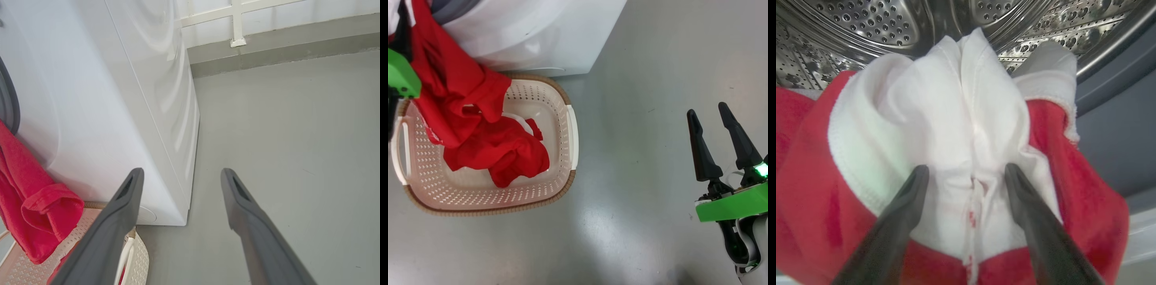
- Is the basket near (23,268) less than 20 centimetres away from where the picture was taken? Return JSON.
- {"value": false}
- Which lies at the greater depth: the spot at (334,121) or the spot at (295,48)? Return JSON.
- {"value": "spot at (295,48)"}
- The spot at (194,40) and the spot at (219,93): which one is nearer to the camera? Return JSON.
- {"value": "spot at (219,93)"}
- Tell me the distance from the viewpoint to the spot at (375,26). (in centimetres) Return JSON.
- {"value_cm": 87.3}
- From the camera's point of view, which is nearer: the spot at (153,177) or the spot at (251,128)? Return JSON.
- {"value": "spot at (153,177)"}
